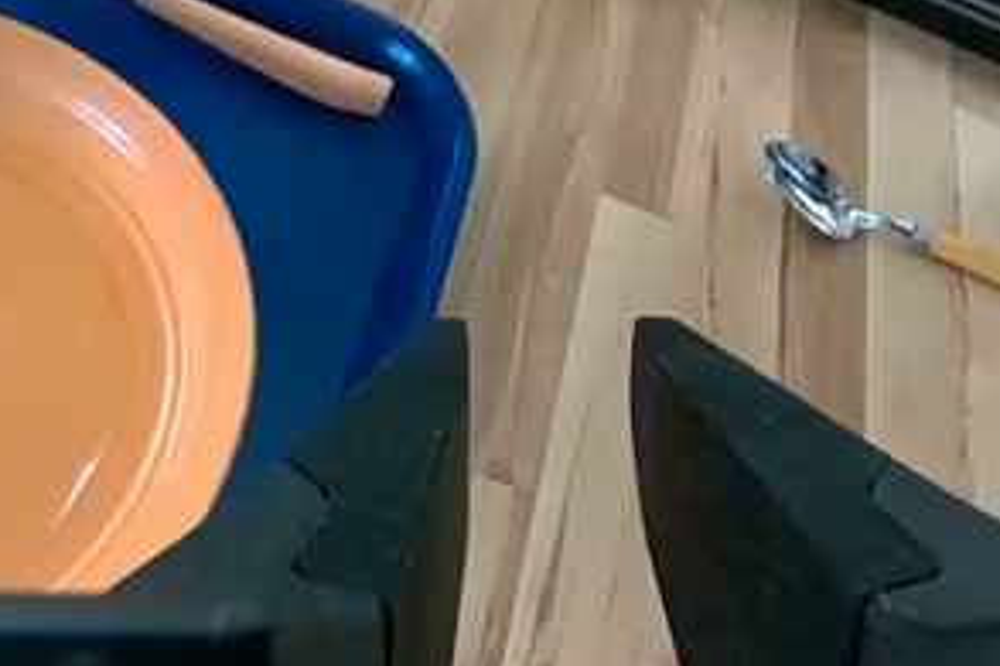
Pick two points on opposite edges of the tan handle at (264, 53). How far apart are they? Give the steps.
Physical size: about 11.1 cm
Edge pixels: (139, 2), (382, 101)
Size in pixels = sqrt((382 - 139)^2 + (101 - 2)^2) = 262 px
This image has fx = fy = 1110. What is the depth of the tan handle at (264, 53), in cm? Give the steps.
Depth = focal length * physical size / size in pixels = 1110 * 11.1 / 262 = 47.0 cm
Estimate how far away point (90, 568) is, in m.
0.320
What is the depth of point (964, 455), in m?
0.471
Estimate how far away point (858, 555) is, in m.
0.063
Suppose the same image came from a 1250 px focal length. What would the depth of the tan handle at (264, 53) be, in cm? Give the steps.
Depth = focal length * physical size / size in pixels = 1250 * 11.1 / 262 = 53.0 cm
